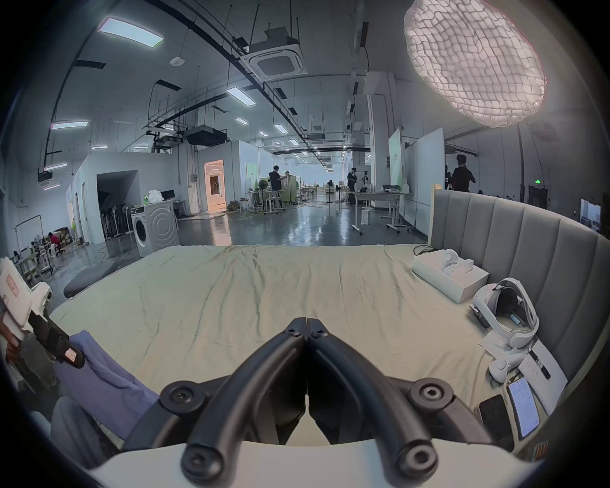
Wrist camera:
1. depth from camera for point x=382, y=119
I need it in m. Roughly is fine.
4.7 m
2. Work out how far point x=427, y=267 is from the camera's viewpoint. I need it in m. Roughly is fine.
0.6 m
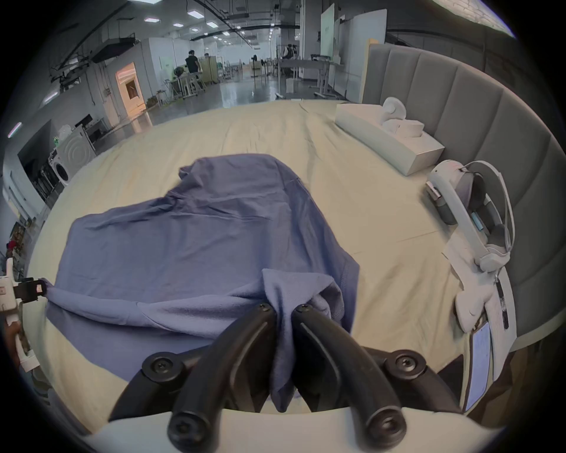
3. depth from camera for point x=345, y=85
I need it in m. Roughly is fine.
2.3 m
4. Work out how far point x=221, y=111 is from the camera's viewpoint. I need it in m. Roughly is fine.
0.6 m
